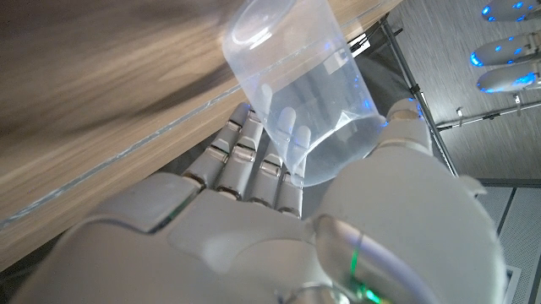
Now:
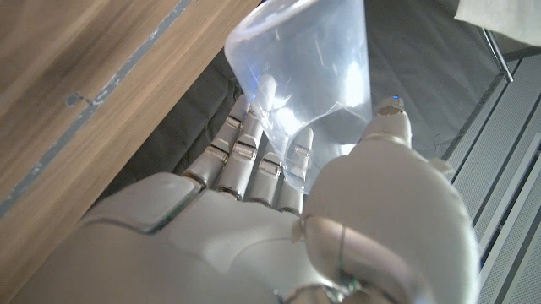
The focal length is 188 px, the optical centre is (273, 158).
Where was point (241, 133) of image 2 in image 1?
moved
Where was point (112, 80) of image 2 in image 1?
[50, 194]
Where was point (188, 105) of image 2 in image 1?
hidden
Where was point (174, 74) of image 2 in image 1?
[150, 162]
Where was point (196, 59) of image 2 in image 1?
[181, 146]
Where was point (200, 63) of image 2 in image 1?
[186, 147]
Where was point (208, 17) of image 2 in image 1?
[200, 123]
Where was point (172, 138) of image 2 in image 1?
hidden
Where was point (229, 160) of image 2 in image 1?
moved
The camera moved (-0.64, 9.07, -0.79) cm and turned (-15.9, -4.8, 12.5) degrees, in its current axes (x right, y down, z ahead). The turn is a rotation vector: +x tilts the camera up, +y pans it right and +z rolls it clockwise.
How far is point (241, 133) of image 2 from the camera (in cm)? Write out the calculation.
Match in image 1: it moved, so can't triangulate
Depth ≈ 12.2 cm
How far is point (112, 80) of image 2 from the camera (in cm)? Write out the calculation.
Match in image 1: (50, 194)
Lens distortion: small, but non-square pixels can throw off triangulation
Depth ≈ 18.6 cm
